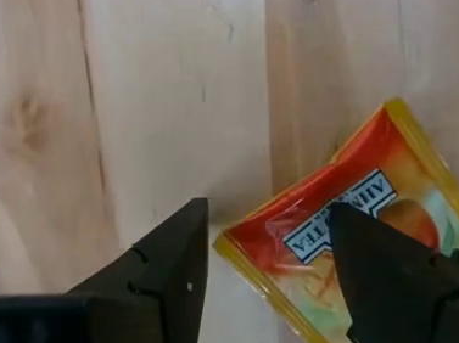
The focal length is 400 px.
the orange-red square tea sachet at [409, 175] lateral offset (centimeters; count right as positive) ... +4
